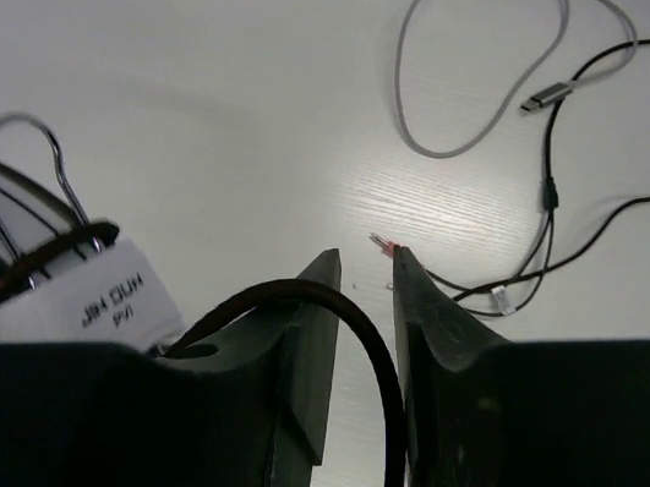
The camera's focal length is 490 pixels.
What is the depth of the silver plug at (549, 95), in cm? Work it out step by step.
Actual size ≈ 5.3 cm
Edges: (520, 108), (573, 85)
Size in pixels = sqrt((573 - 520)^2 + (108 - 85)^2) = 58 px
Depth = focal length * actual size / size in pixels = 490 * 5.3 / 58 = 44.8 cm
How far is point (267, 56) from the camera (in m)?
0.407
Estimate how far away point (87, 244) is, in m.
0.125
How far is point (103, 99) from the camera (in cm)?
38.0
